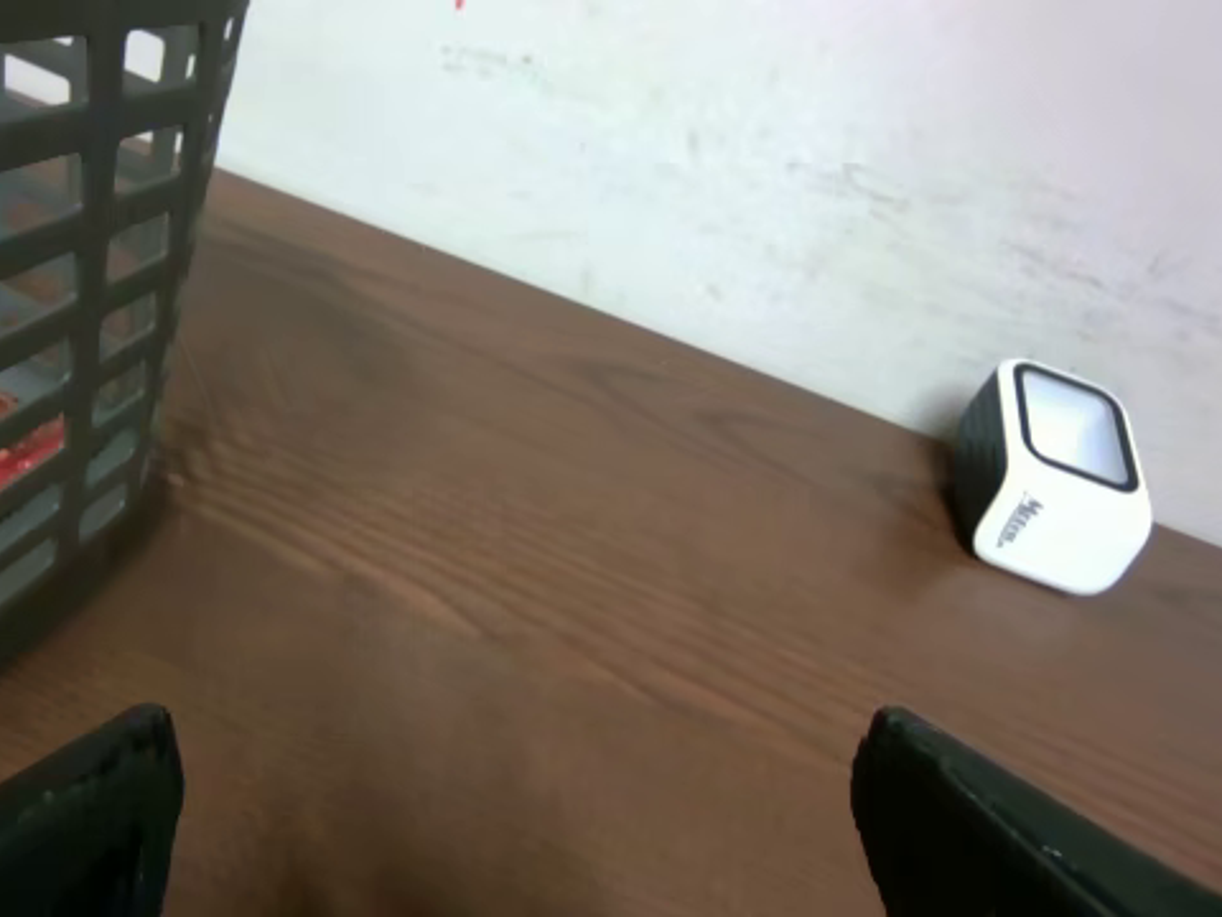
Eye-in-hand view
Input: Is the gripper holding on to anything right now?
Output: No, nothing can be seen between its two dark fingers.
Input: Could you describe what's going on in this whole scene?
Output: A brown wood-grain surface runs up to a scuffed, whitish wall. A dark slatted basket with something red inside stands on the left, and a small white and dark object with rounded corners sits near the wall on the right. Two black gripper fingers reach in from the bottom corners.
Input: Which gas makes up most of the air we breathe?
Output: Nitrogen.
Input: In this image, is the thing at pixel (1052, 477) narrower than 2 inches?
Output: no
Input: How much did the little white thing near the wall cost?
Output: Can't tell from the photo.
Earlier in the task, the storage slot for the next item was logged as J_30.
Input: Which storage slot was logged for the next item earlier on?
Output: The storage slot was logged as J_30.
